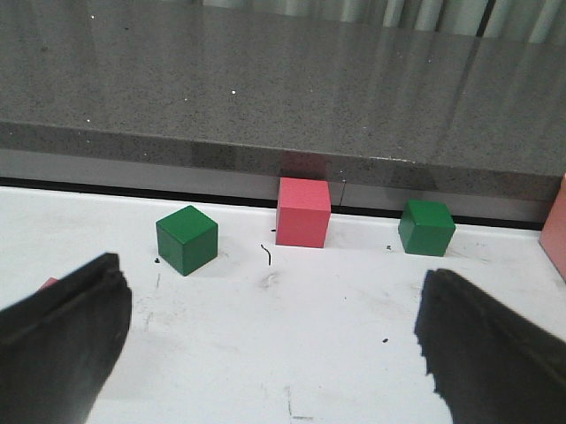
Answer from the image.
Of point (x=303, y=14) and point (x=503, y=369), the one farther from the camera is point (x=303, y=14).
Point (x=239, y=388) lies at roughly 14.9 inches from the camera.
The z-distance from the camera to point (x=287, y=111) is 24.0 inches.
